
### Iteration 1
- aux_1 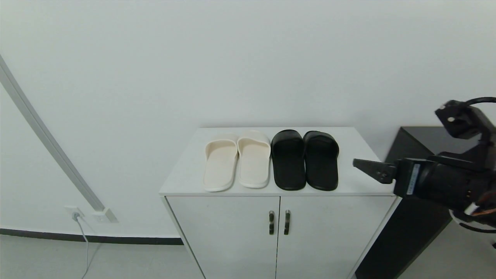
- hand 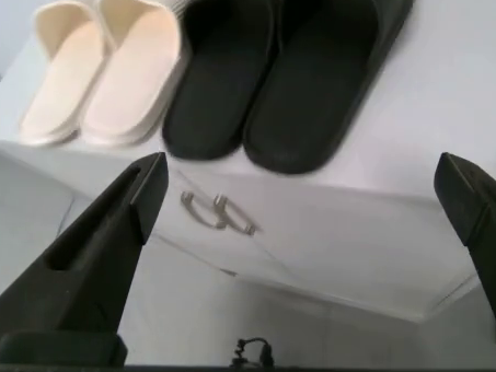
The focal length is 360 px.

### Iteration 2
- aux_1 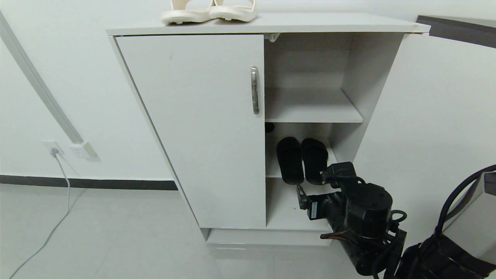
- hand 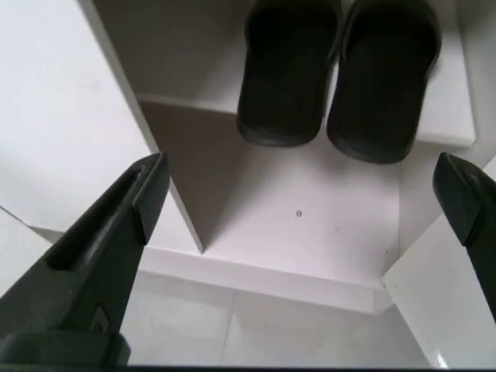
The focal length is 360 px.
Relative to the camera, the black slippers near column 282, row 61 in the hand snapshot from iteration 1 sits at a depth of 12.2 inches.
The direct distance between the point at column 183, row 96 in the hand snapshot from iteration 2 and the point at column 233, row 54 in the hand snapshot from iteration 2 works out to 2.7 inches.
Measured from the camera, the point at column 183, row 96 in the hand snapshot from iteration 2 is 12.7 inches away.
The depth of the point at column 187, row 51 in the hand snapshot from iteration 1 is 14.0 inches.
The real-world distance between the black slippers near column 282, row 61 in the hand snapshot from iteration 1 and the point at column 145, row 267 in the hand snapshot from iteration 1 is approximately 37.8 inches.
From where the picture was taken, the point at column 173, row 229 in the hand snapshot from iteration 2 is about 16.1 inches away.
